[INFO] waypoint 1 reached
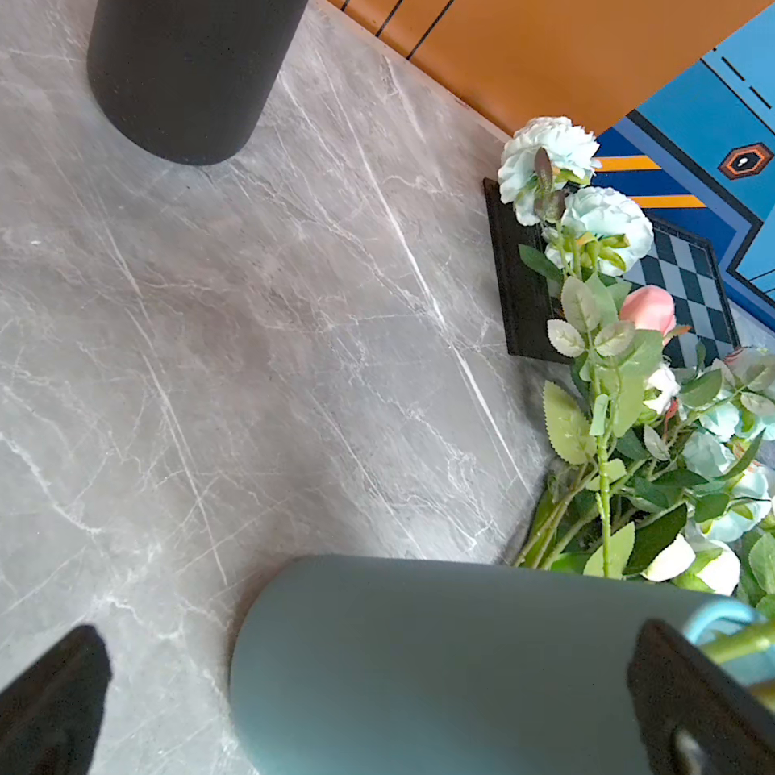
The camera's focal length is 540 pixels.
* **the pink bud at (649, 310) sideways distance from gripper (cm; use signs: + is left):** -21.2
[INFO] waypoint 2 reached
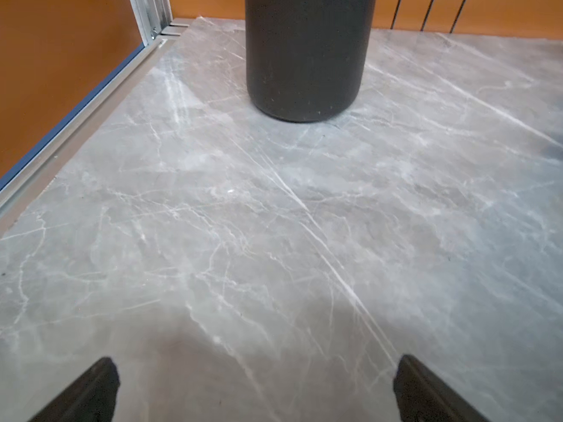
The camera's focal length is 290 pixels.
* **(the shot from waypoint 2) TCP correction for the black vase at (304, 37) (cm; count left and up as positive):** (-3.1, 9.7)
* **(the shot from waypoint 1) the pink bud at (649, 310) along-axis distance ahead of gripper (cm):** 32.1
